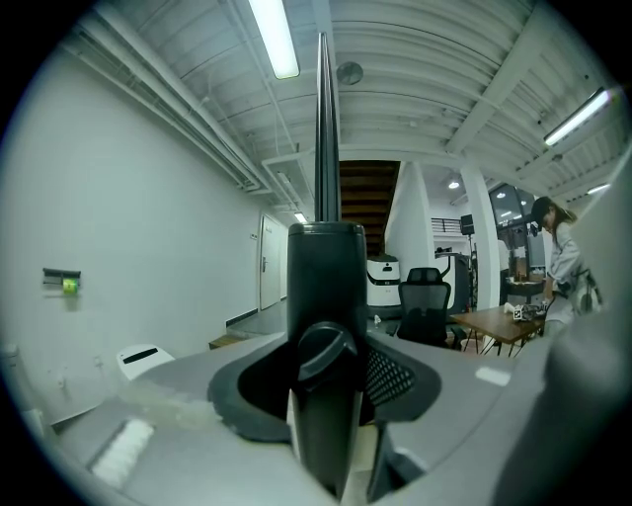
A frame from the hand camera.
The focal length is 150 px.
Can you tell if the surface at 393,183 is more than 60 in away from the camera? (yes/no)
yes
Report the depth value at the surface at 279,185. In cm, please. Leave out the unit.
227.3
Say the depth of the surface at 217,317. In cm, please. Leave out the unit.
170.5
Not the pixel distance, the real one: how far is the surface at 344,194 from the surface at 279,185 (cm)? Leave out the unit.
107.9
